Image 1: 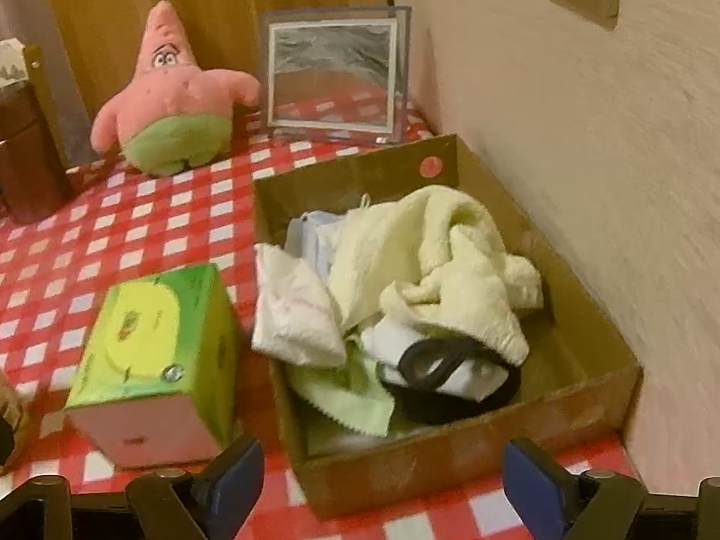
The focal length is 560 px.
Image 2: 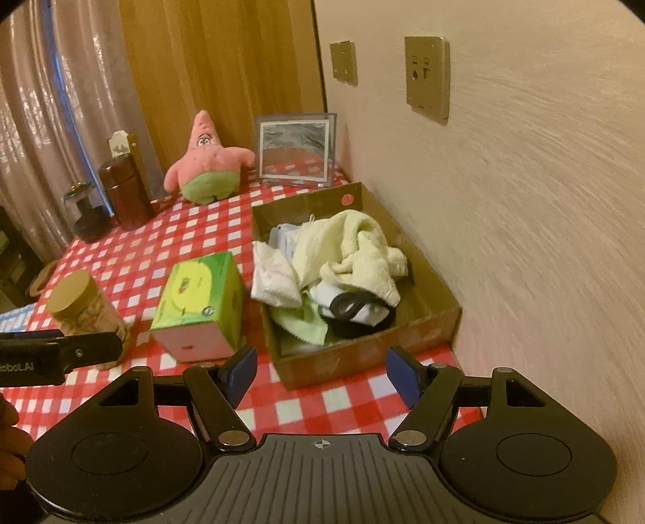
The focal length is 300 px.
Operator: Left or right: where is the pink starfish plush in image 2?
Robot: Left
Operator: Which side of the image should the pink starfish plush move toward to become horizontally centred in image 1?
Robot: Right
